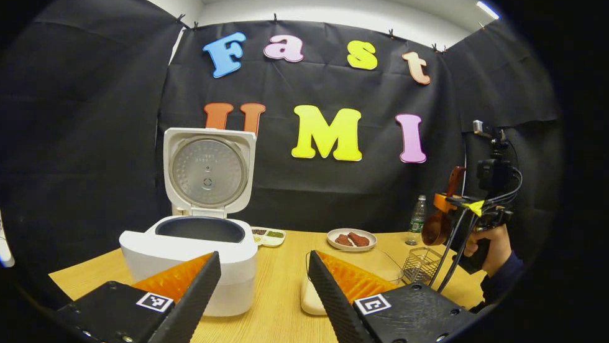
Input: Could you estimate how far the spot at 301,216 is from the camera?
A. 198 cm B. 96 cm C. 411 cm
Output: B.
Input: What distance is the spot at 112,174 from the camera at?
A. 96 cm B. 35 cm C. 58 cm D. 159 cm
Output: C.
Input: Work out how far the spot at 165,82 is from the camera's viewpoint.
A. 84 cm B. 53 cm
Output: A.
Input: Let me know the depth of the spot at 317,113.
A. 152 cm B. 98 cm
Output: B.
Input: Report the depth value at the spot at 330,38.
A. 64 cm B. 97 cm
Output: B.
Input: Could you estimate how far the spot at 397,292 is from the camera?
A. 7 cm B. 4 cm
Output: A.
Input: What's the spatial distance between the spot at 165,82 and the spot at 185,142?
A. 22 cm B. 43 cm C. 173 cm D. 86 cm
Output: D.
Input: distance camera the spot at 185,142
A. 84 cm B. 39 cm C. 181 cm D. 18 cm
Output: B.
